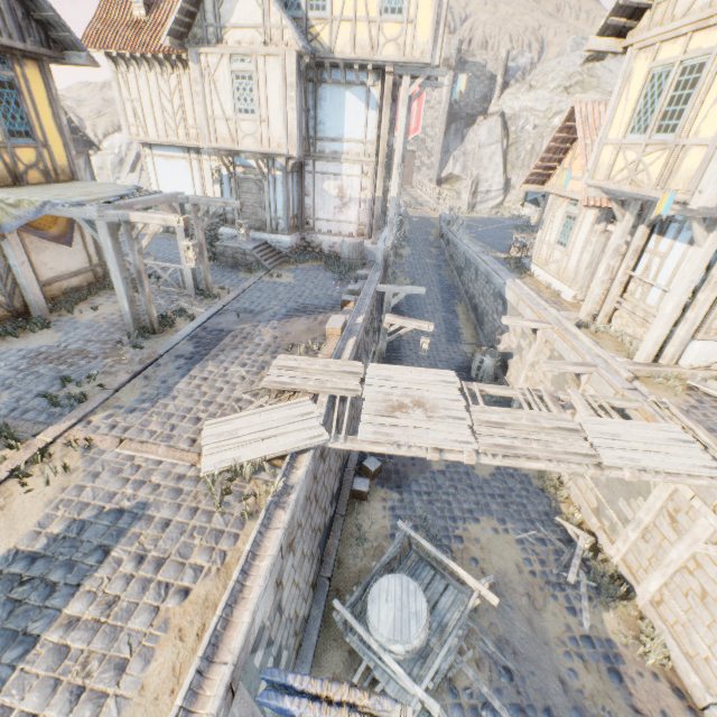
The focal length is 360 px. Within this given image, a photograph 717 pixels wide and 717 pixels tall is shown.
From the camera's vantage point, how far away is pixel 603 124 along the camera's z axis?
944 cm

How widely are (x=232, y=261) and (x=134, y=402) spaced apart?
8906mm

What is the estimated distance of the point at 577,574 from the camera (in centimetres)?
799

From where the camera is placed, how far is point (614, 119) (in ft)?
29.7

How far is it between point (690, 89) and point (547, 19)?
9529 centimetres

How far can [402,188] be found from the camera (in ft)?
140

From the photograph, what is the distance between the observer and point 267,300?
11633 millimetres

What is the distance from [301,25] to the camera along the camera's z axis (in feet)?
39.1

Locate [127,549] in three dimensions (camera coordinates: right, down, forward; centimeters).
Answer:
(-294, 243, 455)

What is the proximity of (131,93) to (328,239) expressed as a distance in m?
10.0

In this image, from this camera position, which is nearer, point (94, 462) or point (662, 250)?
point (94, 462)

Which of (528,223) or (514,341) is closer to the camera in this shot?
(514,341)

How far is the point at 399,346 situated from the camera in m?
16.1

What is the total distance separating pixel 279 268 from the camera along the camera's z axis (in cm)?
1455

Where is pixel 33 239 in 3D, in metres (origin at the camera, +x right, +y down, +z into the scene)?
(-8.57, -3.14, 9.45)

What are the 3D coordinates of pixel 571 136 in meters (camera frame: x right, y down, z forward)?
(7.79, -8.12, 13.09)

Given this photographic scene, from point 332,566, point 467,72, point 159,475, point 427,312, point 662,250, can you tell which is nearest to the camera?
point 159,475

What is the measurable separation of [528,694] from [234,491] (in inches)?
241

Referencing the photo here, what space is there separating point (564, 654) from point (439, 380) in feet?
18.3

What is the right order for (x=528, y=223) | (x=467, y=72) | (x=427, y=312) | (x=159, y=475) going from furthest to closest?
1. (x=467, y=72)
2. (x=528, y=223)
3. (x=427, y=312)
4. (x=159, y=475)

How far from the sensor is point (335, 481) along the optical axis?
27.8 ft

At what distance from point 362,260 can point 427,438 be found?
10569mm

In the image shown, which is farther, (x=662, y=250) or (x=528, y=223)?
(x=528, y=223)
